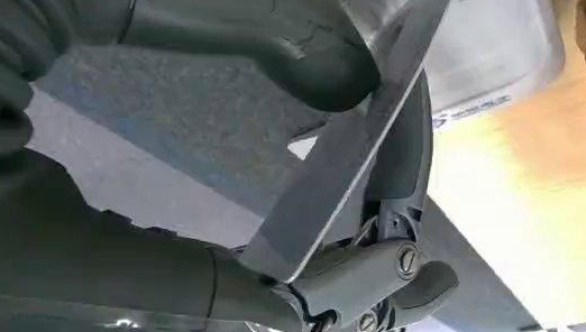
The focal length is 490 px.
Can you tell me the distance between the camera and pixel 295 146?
5.097 ft

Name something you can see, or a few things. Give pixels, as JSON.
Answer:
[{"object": "card", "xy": [360, 122]}]

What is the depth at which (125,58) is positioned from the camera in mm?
1303

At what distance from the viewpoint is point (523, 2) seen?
0.153 m

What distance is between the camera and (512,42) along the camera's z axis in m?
0.164

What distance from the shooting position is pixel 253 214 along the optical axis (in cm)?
202.8
